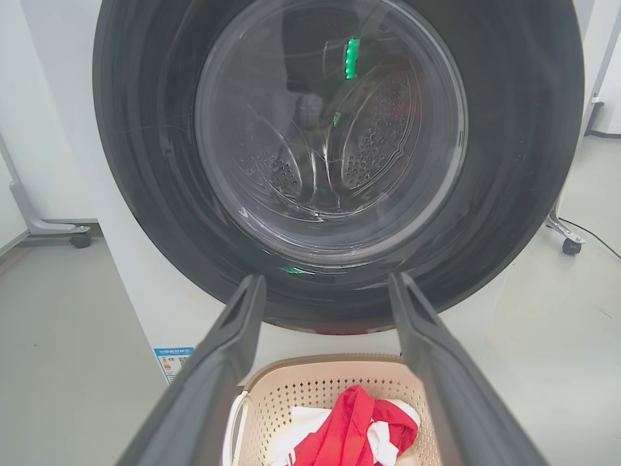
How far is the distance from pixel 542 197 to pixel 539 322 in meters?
0.76

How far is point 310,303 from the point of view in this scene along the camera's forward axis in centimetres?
40.8

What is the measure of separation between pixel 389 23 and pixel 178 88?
224mm

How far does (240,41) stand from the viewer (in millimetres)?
326

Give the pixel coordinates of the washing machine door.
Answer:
[335,149]

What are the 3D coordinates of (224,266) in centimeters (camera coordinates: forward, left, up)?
(40.6, 11.0, -4.4)

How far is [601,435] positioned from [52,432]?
0.99m

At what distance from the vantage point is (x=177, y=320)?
49.6 centimetres

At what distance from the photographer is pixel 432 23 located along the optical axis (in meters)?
0.30

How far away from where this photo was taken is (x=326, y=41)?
13.07 inches

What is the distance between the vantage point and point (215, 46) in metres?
0.33

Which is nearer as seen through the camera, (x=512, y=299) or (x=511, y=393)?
(x=511, y=393)

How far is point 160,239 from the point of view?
0.39m

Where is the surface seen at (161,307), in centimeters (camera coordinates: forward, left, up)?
(47.9, 22.5, -11.3)

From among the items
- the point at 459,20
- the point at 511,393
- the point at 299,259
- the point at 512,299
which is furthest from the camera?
the point at 512,299

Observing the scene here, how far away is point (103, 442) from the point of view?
1.449ft

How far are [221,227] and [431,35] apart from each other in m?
0.31

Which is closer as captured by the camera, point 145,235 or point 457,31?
point 457,31
